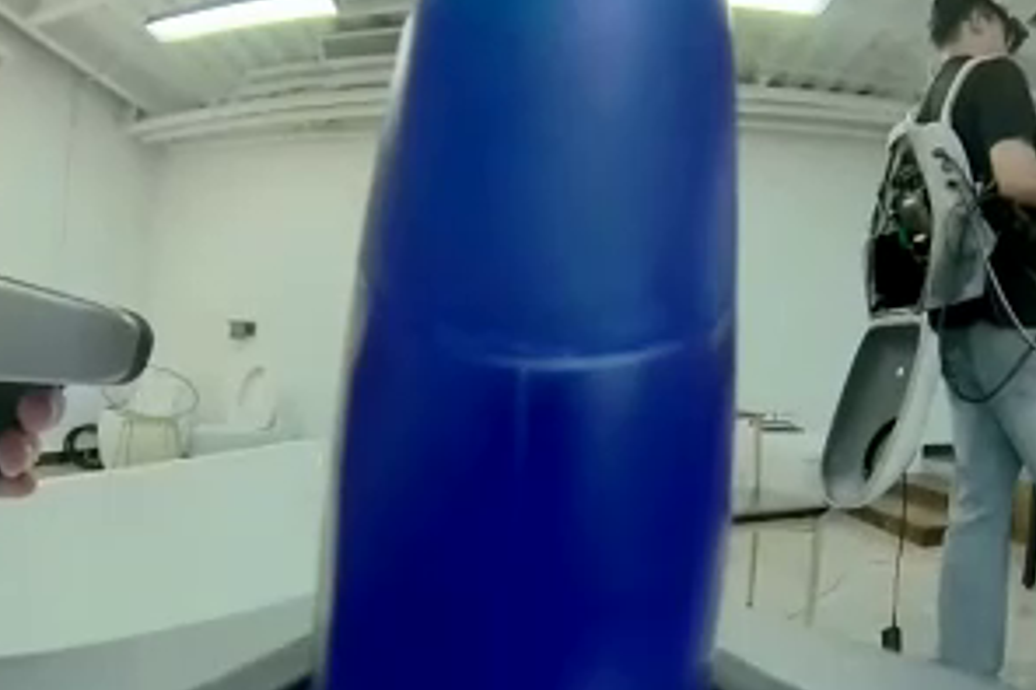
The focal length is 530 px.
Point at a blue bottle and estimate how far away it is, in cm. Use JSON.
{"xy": [533, 446], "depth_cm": 10.4}
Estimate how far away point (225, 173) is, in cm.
366.3
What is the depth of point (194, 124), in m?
3.336
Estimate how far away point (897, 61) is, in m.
2.849
